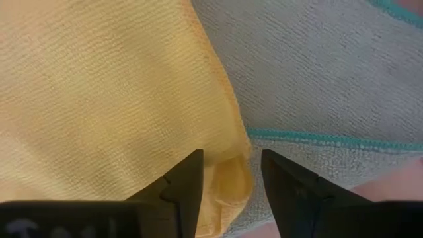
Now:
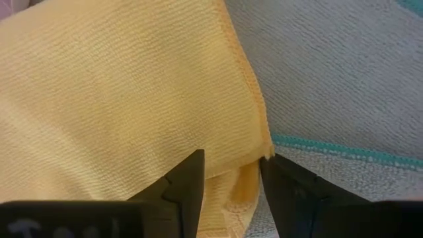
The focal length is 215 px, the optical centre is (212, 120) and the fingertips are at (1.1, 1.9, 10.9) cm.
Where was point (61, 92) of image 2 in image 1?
[15, 100]
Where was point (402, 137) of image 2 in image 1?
[366, 121]
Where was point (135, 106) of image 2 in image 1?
[101, 109]
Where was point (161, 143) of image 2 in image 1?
[132, 145]
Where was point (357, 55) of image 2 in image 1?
[321, 45]
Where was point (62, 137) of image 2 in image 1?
[20, 148]
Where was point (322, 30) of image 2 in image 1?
[286, 21]
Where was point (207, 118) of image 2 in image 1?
[180, 117]
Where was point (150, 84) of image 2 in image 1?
[115, 85]
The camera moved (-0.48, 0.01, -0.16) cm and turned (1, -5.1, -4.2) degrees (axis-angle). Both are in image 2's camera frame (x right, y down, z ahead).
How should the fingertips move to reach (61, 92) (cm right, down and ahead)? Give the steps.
Match in image 1: (15, 100)
Lens distortion: small, but there's too little parallax to triangulate reliably
Depth ≈ 10.6 cm
Right of the camera = (x − centre x) × depth ÷ focal length = (61 − 212) × 10.6 ÷ 215 = -7.4 cm
Down from the camera = (y − centre y) × depth ÷ focal length = (92 − 120) × 10.6 ÷ 215 = -1.4 cm
Offset = (right, down, depth) − fingertips = (-7.4, -1.4, 10.6) − (1.1, 1.9, 10.9) = (-8.5, -3.3, -0.3) cm
Is that point where the fingertips would close? no
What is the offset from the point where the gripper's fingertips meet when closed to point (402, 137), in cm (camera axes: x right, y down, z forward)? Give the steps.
Match in image 1: (366, 121)
Lens distortion: small
With the camera's turn undone = (366, 121) rotated by (-1, 5.1, 4.2) degrees = (396, 138)
Disparity in x = 396 − 402 = -6 px, too small to triangulate
Depth ≈ 11.1 cm
Right of the camera = (x − centre x) × depth ÷ focal length = (402 − 212) × 11.1 ÷ 215 = 9.8 cm
Down from the camera = (y − centre y) × depth ÷ focal length = (137 − 120) × 11.1 ÷ 215 = 0.9 cm
Offset = (right, down, depth) − fingertips = (9.8, 0.9, 11.1) − (1.1, 1.9, 10.9) = (8.7, -1.0, 0.2) cm
Is that point where the fingertips would close? no
